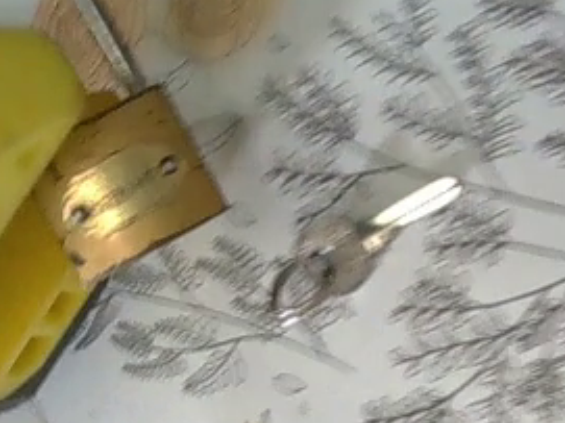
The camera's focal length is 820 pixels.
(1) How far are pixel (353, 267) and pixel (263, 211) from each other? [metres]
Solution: 0.024 metres.
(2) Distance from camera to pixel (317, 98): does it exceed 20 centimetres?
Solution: No.
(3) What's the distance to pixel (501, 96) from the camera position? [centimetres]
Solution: 14.6 centimetres.
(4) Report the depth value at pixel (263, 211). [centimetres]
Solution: 17.1 centimetres.
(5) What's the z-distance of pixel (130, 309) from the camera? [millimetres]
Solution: 188 millimetres.
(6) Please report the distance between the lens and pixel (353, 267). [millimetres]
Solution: 158 millimetres.
